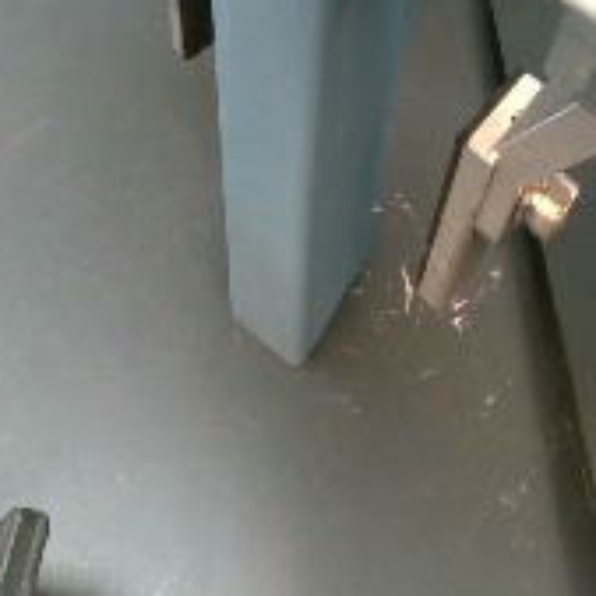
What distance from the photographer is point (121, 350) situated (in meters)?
0.159

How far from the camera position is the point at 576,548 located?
0.142 m

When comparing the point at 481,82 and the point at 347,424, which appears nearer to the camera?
the point at 347,424

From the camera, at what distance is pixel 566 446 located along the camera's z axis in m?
0.154

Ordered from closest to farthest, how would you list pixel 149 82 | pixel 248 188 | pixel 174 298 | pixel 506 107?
pixel 506 107 → pixel 248 188 → pixel 174 298 → pixel 149 82

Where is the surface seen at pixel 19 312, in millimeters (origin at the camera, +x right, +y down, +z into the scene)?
(-84, 3, 163)

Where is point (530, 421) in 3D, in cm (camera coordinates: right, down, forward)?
(6.4, 2.5, 15.6)

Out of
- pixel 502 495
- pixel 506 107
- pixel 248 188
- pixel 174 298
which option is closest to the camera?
pixel 506 107

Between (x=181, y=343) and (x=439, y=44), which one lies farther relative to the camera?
(x=439, y=44)

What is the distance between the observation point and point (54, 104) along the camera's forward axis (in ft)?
0.671

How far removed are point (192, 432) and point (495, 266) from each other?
0.103 meters

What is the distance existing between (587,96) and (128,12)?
20.2 cm

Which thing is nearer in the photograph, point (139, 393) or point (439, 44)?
point (139, 393)

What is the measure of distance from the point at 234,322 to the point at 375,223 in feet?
0.179

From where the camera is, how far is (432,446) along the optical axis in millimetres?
152

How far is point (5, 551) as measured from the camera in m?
0.098

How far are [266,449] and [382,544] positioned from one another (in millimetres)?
34

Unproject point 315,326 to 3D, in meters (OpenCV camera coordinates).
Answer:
(0.005, 0.006, 0.156)

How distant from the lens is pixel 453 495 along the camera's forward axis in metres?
0.146

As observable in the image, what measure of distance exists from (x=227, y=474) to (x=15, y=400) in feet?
0.202

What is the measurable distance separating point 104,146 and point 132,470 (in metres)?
0.095

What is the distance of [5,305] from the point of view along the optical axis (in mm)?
164

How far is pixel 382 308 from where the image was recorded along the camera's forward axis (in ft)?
0.560
